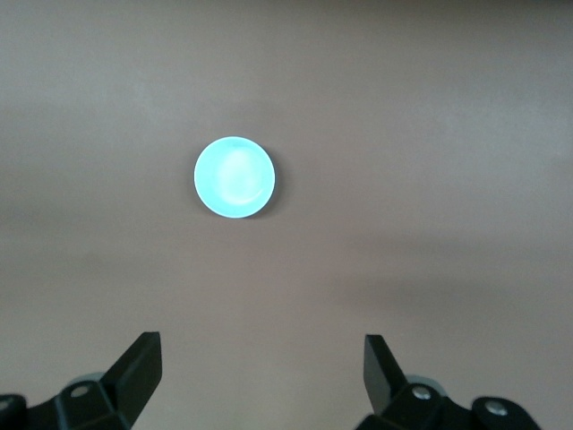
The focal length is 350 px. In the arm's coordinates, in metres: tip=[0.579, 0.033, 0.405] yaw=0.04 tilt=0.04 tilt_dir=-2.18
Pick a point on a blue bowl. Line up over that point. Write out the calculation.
Blue bowl: at (234, 176)
Spot straight below the gripper: (285, 216)
Gap right in the picture ≈ -0.081 m
Gap up in the picture ≈ 0.065 m
Picture right, in the arm's axes = (cos(yaw), sin(yaw)) = (cos(0.04), sin(0.04)) = (0.999, 0.040)
Picture up, in the arm's axes = (-sin(yaw), cos(yaw)) = (-0.040, 0.999)
Move = gap right × picture right + gap up × picture up = -0.081 × (0.999, 0.040) + 0.065 × (-0.040, 0.999) = (-0.084, 0.062) m
New position = tip + move = (0.579, 0.033) + (-0.084, 0.062) = (0.495, 0.095) m
Distance to move = √((-0.084)² + 0.062²) = 0.104 m
Already lined up (within 0.02 m)? 0.104 ≥ 0.02, so no
